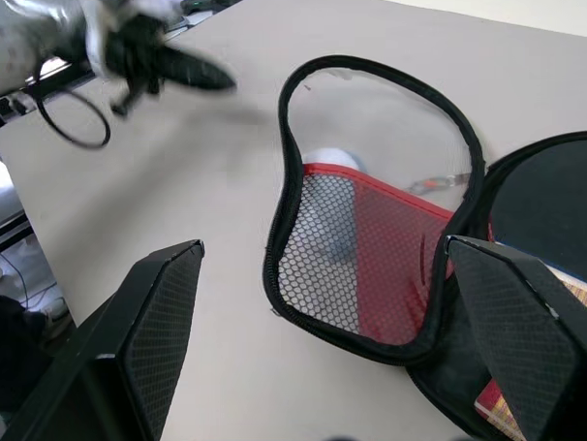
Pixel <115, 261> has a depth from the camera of 33.2 cm.
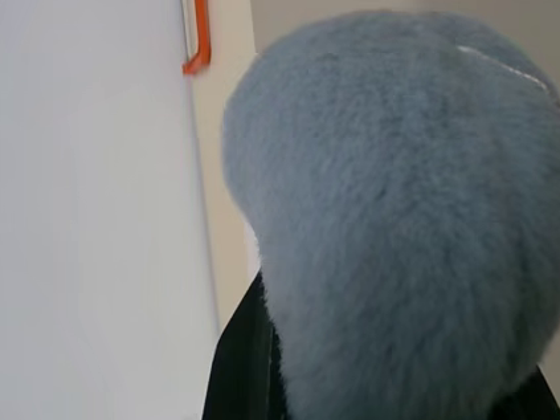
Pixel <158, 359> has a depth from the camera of 59.0 cm.
